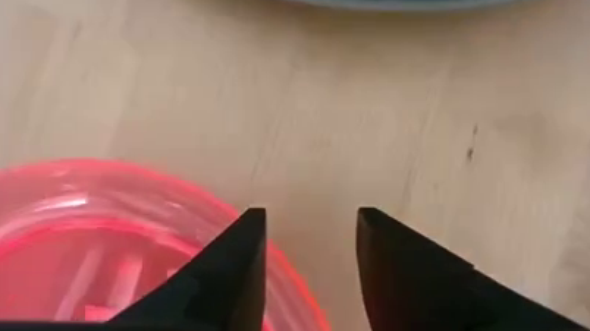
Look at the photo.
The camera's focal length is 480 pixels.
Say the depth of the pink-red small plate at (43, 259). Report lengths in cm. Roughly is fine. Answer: Roughly 15 cm from the viewpoint.
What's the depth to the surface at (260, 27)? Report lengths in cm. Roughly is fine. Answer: That's 16 cm.
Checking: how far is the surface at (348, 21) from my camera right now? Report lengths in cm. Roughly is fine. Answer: About 16 cm.
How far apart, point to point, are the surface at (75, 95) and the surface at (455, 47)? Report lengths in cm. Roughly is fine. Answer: It's about 13 cm.
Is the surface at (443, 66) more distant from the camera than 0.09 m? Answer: yes
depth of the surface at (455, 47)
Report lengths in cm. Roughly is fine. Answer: It's about 16 cm away.
